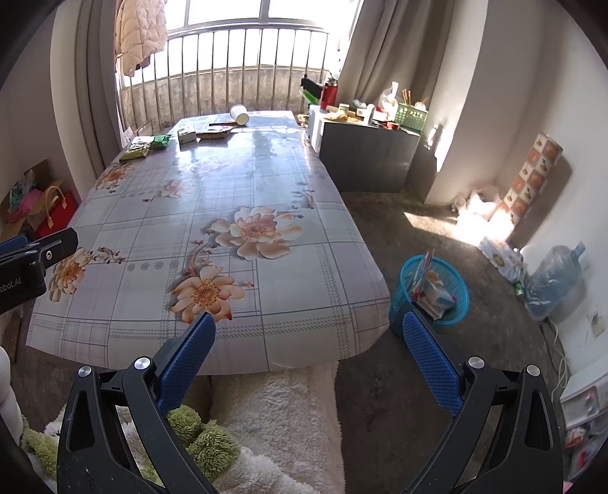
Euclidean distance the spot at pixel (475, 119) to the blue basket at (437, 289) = 1.00 m
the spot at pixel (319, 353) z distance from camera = 0.23 m
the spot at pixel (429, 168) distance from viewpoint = 1.18 m
